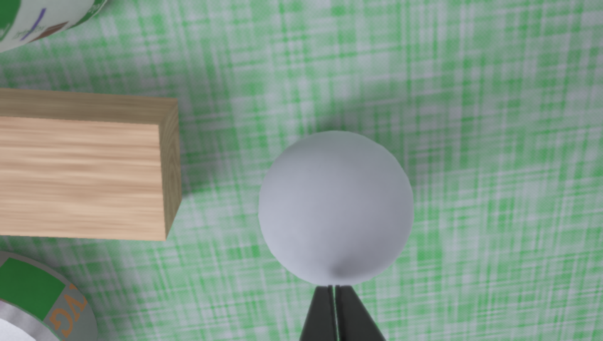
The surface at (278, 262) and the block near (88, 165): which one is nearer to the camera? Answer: The block near (88, 165)
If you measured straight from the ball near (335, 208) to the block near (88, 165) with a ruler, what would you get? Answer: 85 millimetres
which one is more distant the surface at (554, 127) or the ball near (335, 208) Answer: The surface at (554, 127)
